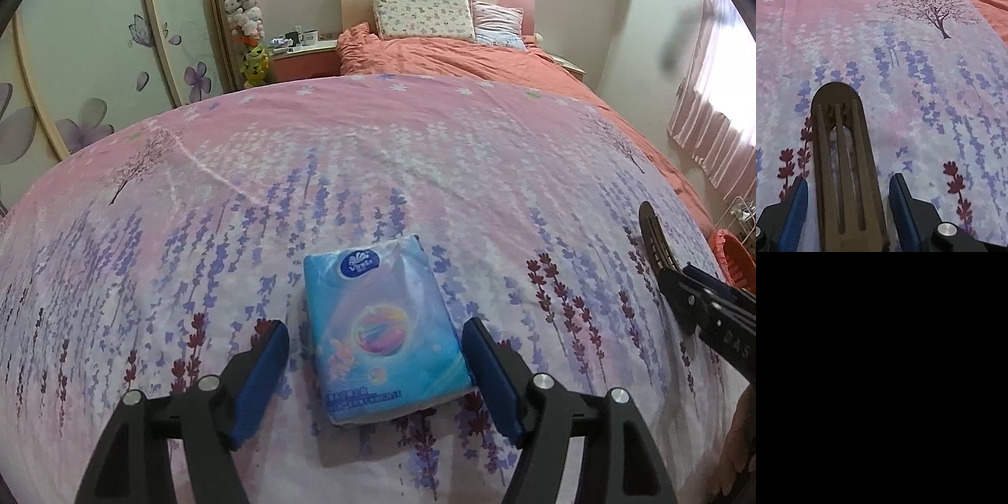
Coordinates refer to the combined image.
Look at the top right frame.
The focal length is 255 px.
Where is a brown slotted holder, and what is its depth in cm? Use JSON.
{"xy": [850, 182], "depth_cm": 12.0}
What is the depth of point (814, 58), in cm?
20.2
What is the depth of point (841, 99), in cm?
15.0
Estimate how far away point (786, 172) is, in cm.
13.8
